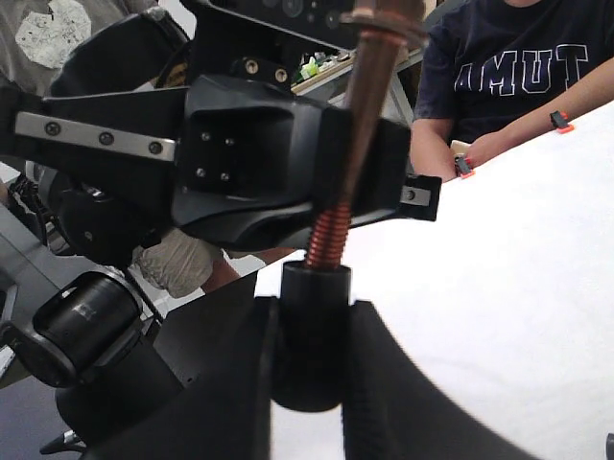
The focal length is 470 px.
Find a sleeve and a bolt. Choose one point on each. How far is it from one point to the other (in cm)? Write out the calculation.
Sleeve: at (436, 103), depth ≈ 99.1 cm
Bolt: at (52, 128), depth ≈ 13.9 cm
Difference in the image plane ≈ 39.7 cm
Depth difference = 99.1 - 13.9 = 85.2 cm
Total distance = sqrt(difference in the image plane^2 + depth difference^2) = sqrt(39.7^2 + 85.2^2) = 94.0 cm
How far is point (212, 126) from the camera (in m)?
0.13
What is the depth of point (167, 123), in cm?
14.5
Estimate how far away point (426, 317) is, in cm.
42.3
